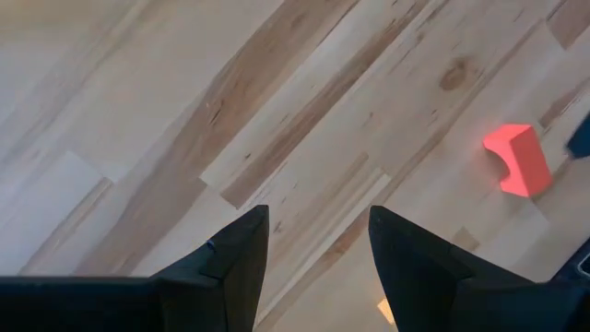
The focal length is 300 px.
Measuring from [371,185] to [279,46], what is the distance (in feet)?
0.469

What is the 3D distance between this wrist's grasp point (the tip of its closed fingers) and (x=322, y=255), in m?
0.176

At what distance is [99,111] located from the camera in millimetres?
222

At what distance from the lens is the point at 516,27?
0.274m

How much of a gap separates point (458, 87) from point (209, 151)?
228 mm

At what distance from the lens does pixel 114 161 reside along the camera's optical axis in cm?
23.0

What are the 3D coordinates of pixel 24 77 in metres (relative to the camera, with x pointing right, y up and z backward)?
(-0.194, 0.065, -0.211)

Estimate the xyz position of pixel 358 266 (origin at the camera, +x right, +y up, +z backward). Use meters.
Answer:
(0.058, -0.093, -0.282)

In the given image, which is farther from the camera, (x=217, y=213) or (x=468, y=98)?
(x=468, y=98)

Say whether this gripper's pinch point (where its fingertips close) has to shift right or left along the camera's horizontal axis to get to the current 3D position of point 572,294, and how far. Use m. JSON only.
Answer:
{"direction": "right", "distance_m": 0.026}

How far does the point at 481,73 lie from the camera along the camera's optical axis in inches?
10.74

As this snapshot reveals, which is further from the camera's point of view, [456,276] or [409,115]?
[409,115]

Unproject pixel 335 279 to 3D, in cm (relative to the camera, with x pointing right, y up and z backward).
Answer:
(3.6, -10.5, -28.0)

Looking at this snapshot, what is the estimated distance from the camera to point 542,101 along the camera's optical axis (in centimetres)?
28.8

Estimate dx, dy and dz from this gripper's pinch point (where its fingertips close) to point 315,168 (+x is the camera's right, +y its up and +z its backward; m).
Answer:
(0.006, 0.019, -0.149)

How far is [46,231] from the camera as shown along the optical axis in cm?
23.0

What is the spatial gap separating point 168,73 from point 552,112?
14.04 inches

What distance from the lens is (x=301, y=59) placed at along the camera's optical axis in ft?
0.792

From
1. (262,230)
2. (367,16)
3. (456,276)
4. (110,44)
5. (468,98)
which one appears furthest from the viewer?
(468,98)

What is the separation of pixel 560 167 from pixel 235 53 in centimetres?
33.7

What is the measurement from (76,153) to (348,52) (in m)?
0.228

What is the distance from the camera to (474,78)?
272 millimetres

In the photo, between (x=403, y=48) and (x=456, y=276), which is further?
(x=403, y=48)

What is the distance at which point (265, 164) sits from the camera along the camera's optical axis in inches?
9.87

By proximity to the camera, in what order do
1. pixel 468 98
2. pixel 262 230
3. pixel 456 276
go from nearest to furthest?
1. pixel 456 276
2. pixel 262 230
3. pixel 468 98

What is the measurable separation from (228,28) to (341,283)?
243 mm

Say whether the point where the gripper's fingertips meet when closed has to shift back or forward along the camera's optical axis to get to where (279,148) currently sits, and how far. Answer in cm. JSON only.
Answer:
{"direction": "forward", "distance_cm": 14.1}
